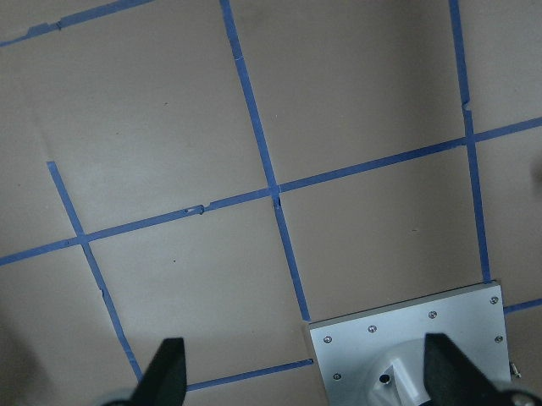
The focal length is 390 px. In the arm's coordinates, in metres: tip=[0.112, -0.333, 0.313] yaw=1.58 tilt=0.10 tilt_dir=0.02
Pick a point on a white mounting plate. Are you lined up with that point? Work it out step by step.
White mounting plate: pixel (467, 316)
Spot straight below the gripper: (282, 193)
Offset right in the image ≈ 0.239 m
Offset up in the image ≈ -0.170 m
Image right, in the arm's axes = (cos(yaw), sin(yaw)) = (cos(1.58), sin(1.58)) = (-0.009, 1.000)
Image up, in the arm's axes = (-sin(yaw), cos(yaw)) = (-1.000, -0.009)
Move = offset right · image right + offset up · image up = 0.239 · (-0.009, 1.000) + (-0.170) · (-1.000, -0.009) = (0.168, 0.241) m
Goal = tip + move = (0.112, -0.333) + (0.168, 0.241) = (0.280, -0.092) m
Length of the move = √(0.168² + 0.241²) = 0.294 m
Lined up (within 0.02 m)? 0.294 ≥ 0.02, so no
